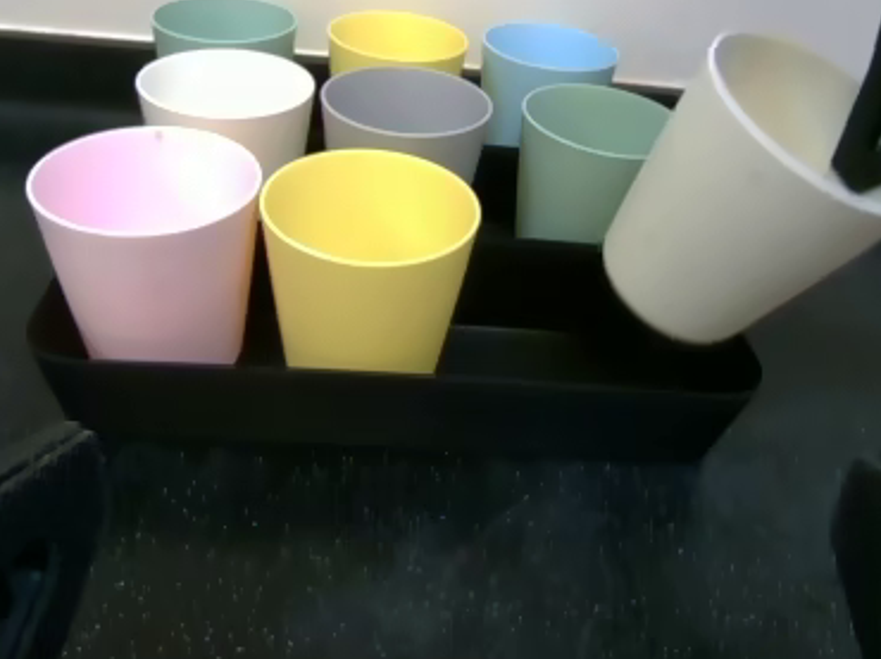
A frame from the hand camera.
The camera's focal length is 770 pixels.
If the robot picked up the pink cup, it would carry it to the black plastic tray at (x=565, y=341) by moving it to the right in the frame.
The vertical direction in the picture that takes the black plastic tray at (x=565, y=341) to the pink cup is up.
